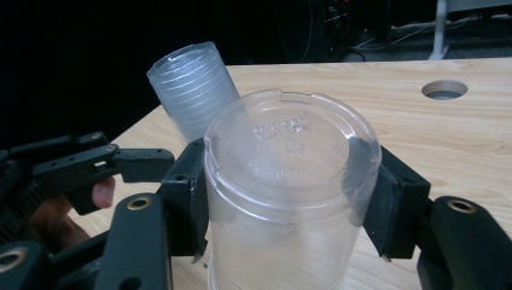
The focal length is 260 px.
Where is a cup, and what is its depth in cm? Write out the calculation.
Location: (292, 150)
Edges: (208, 190), (372, 190)
Apparent span = 372 - 208 = 164 px
Real span ≈ 4.6 cm
Distance from the camera = focal length · real span / apparent span = 260 · 4.6 / 164 = 7.3 cm
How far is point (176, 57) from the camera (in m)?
0.175
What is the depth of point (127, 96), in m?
1.080
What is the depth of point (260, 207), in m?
0.066
